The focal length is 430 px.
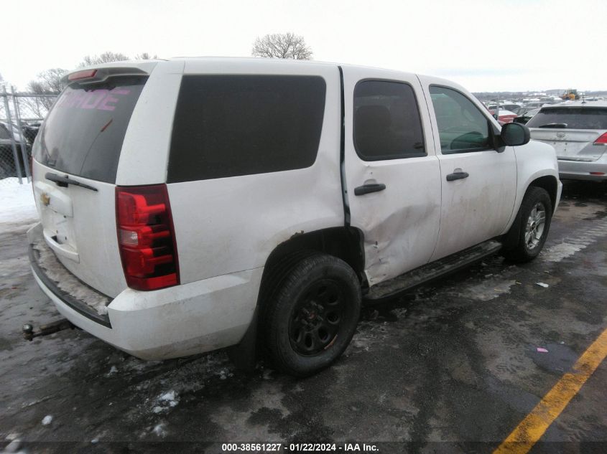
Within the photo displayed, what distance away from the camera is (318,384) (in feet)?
8.95

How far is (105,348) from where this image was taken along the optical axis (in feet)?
10.3

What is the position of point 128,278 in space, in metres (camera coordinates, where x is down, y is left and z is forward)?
(0.25, 0.83, 2.05)

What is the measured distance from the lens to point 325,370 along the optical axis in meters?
2.85

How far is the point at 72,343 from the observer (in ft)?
10.5

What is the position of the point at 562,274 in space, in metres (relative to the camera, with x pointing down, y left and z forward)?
(0.49, -2.69, 4.47)

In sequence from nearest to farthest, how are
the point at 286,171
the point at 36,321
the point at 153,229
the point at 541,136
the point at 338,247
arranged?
1. the point at 153,229
2. the point at 286,171
3. the point at 338,247
4. the point at 36,321
5. the point at 541,136

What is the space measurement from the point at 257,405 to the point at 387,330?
1.27 metres

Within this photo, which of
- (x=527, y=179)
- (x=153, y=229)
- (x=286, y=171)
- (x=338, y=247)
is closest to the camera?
(x=153, y=229)

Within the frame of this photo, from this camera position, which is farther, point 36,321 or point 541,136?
point 541,136

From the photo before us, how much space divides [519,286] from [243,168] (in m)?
3.22

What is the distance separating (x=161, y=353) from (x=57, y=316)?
77.1 inches

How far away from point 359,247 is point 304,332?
0.67 meters

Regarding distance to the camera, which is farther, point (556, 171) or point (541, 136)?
point (541, 136)

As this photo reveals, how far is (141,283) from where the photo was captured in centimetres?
203

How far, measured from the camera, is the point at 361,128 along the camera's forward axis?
2.81 meters

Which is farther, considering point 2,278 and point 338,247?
point 2,278

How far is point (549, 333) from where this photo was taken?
10.9 feet

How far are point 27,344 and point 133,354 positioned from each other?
1.63 metres

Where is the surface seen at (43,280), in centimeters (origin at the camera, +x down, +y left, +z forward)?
(33, 159, 264)

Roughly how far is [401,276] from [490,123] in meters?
1.68

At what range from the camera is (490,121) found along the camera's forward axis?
3.85 metres

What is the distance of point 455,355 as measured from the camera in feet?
9.88
